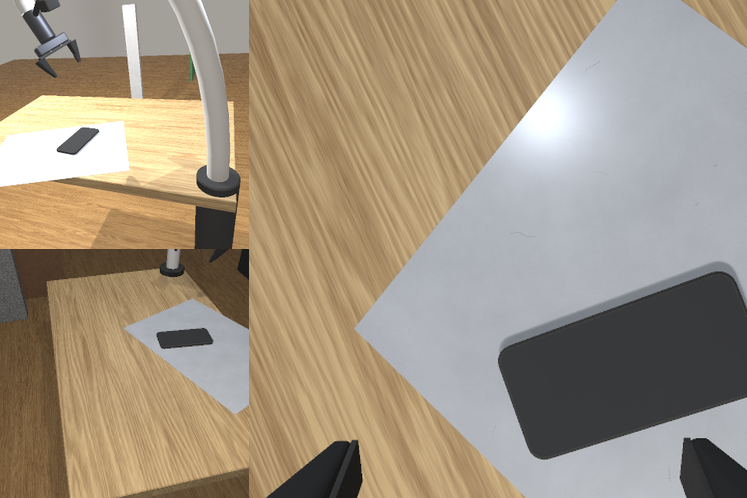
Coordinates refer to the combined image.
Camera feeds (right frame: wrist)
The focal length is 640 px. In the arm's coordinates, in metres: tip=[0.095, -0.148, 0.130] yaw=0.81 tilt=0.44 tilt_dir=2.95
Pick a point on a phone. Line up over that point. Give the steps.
Phone: pixel (634, 366)
Going straight down, the gripper lands at: (613, 344)
Error right in the image: about 0.012 m
Error up in the image: about -0.012 m
Image right, in the arm's axes = (cos(yaw), sin(yaw)) = (cos(0.81), sin(0.81)) = (0.689, 0.724)
Image up, in the arm's axes = (-sin(yaw), cos(yaw)) = (-0.724, 0.689)
Move = error right * image right + error up * image up = 0.012 * (0.689, 0.724) + (-0.012) * (-0.724, 0.689) = (0.017, 0.000) m
Goal = tip + move = (0.095, -0.148) + (0.017, 0.000) = (0.112, -0.148) m
Length of the move = sqrt(0.017^2 + 0.000^2) = 0.017 m
Lined up to begin with (within 0.02 m)? 0.017 < 0.02, so yes
